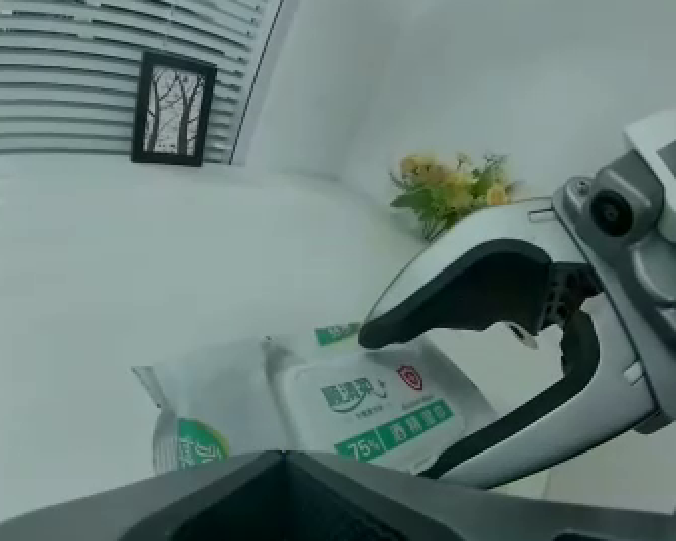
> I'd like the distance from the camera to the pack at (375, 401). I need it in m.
~0.14 m
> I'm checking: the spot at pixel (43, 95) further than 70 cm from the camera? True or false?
False
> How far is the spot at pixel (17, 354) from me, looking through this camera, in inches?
~4 in
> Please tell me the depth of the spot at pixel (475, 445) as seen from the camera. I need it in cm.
~10 cm
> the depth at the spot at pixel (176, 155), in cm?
~44 cm
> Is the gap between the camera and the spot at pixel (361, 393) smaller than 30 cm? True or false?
True
